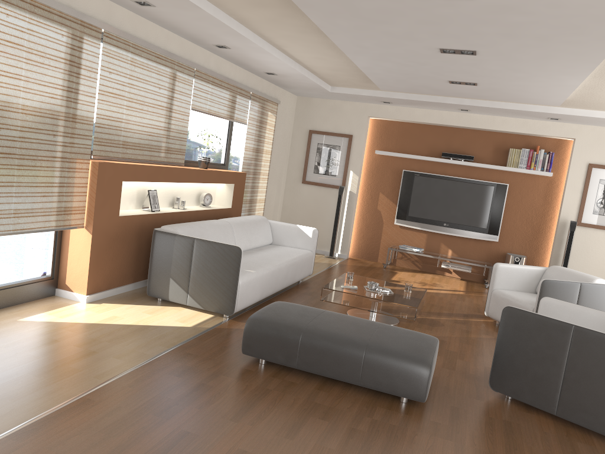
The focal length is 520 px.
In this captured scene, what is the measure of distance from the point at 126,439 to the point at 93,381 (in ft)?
2.20

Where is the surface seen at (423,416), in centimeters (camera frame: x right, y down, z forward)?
(74, 116, 322)

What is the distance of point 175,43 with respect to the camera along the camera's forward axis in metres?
5.22

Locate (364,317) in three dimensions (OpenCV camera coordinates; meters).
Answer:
(0.61, 0.90, 5.18)

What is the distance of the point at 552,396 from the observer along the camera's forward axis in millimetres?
3394

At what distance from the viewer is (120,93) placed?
455cm

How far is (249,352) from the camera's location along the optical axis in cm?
362

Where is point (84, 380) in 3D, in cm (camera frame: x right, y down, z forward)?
(-127, 90, 305)

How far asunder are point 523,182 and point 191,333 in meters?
5.83

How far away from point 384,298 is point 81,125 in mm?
2995

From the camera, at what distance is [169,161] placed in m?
5.45

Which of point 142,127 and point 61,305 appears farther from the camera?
point 142,127

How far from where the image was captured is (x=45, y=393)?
112 inches

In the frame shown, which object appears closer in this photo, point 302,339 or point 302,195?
point 302,339

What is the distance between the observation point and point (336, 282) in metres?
5.24

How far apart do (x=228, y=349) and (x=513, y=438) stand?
1.98 metres

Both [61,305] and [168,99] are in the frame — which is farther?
[168,99]

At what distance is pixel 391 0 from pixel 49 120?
258 cm

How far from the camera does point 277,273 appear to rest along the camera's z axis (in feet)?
17.5

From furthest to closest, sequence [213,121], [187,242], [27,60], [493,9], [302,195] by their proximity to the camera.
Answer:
[302,195] → [213,121] → [187,242] → [27,60] → [493,9]

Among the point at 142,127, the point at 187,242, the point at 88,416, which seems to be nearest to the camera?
the point at 88,416

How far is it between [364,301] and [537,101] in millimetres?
3193

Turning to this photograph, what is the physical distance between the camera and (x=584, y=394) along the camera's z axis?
3.26 meters
